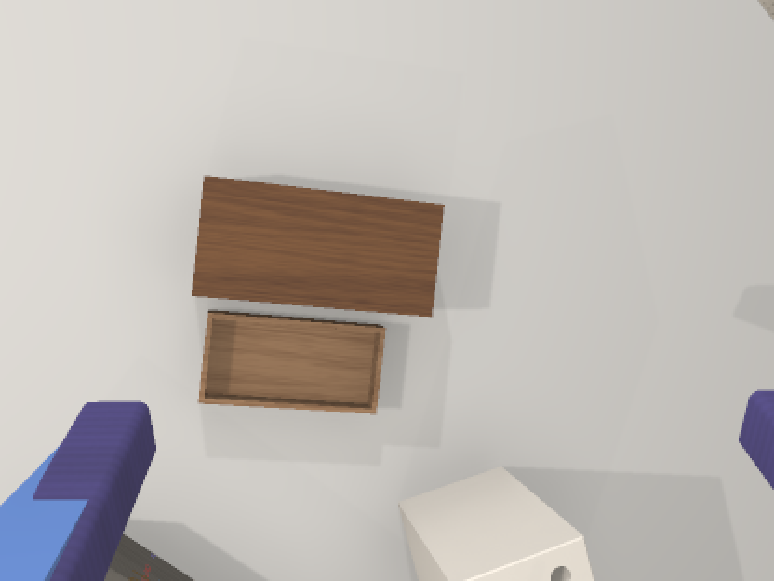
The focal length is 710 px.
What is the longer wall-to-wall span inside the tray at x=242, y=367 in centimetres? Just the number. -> 6
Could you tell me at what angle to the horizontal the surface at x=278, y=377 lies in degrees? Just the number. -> 0
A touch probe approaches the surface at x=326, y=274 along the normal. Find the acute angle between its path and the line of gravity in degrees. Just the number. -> 0
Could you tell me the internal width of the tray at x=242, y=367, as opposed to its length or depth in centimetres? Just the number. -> 3
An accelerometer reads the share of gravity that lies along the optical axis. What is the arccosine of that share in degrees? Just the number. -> 14
